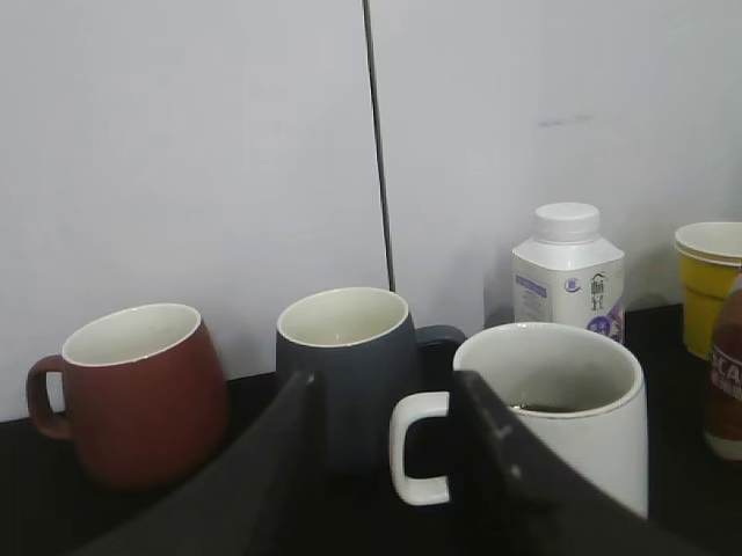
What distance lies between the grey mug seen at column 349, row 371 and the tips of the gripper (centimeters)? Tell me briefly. Looks like 18.4 centimeters.
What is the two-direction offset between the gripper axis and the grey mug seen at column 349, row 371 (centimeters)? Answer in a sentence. To center the grey mug seen at column 349, row 371 on the tool axis, the gripper moves 1.5 centimeters to the left and 8.8 centimeters down.
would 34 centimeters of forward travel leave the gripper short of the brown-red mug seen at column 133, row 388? no
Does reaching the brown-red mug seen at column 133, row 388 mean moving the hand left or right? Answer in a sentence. I'm going with left.
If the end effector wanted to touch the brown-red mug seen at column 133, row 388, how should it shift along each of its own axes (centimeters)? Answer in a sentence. Move 13.2 centimeters to the left, 10.1 centimeters down and 16.5 centimeters forward.
